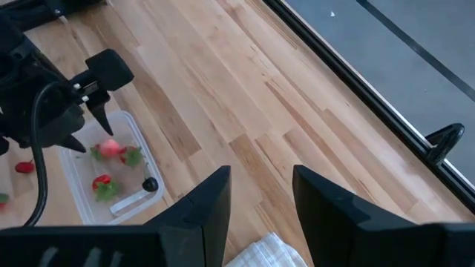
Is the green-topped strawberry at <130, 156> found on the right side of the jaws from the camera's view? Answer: Nope.
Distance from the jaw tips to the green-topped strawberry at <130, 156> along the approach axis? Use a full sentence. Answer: The fingertips would come level with the green-topped strawberry at <130, 156> after a forward move of 27.1cm.
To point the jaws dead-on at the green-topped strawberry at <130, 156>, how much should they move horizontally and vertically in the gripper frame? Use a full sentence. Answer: The alignment correction needed for the green-topped strawberry at <130, 156> in the end effector's frame is 19.8cm to the left and 12.0cm down.
